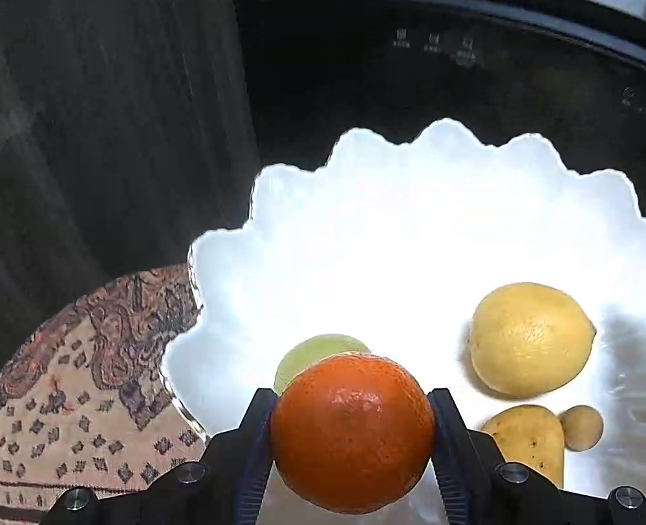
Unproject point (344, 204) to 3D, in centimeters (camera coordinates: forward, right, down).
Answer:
(23.2, 1.2, -3.4)

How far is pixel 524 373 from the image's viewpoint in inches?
5.99

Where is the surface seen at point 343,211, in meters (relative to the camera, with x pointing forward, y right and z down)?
(0.230, 0.011, -0.030)

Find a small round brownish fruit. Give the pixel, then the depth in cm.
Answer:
(583, 427), 14.4 cm

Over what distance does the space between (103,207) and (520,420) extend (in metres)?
0.374

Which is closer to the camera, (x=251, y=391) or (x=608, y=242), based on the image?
(x=251, y=391)

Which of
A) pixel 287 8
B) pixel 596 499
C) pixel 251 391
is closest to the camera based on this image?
pixel 596 499

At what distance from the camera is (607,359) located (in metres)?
0.178

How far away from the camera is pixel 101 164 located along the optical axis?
1.060 ft

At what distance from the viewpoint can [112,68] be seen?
0.968 ft

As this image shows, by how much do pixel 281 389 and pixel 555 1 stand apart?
12.34 inches

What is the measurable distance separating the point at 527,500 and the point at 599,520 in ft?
0.065

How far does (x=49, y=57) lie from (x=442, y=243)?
333 mm

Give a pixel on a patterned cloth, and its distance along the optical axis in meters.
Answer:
(66, 408), 0.200 meters

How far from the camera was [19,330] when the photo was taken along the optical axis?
278 millimetres

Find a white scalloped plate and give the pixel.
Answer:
(421, 220)

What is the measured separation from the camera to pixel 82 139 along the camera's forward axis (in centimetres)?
29.5

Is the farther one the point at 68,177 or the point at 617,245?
the point at 68,177

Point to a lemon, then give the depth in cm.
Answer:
[531, 340], 15.1 cm

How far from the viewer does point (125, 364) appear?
0.724ft

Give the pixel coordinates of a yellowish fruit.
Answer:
(528, 440)

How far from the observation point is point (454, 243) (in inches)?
9.20
